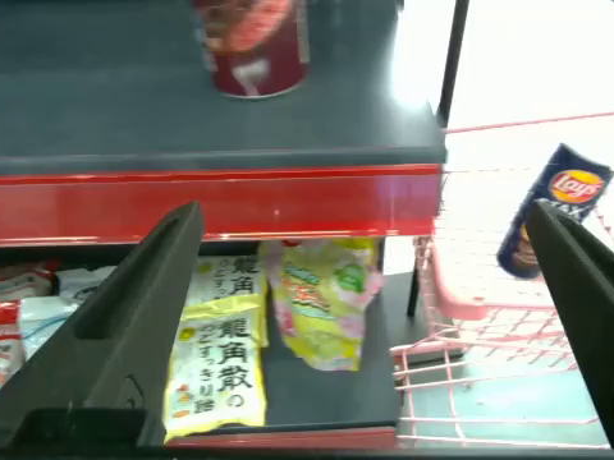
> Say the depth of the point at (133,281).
3.6 in
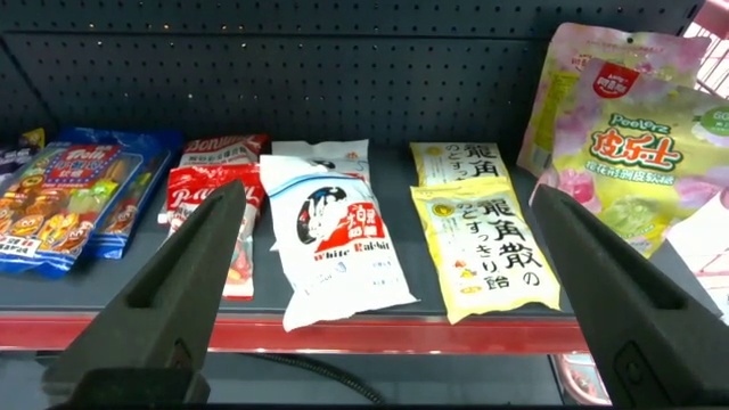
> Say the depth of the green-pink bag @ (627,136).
12.8 in
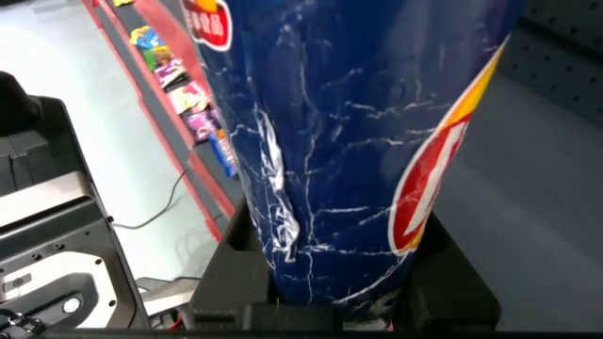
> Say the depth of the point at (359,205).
2.3 in
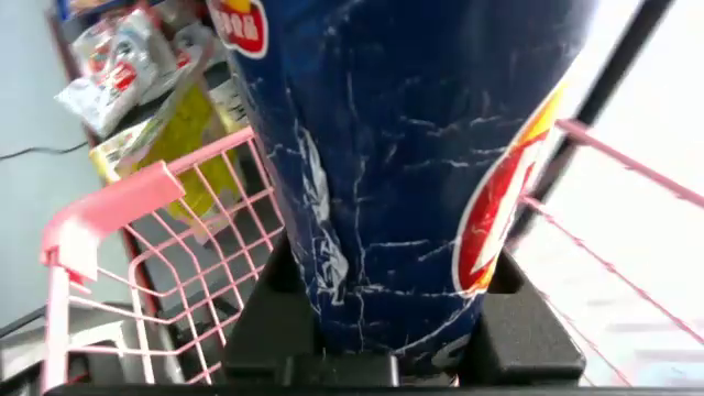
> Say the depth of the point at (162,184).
8.1 in
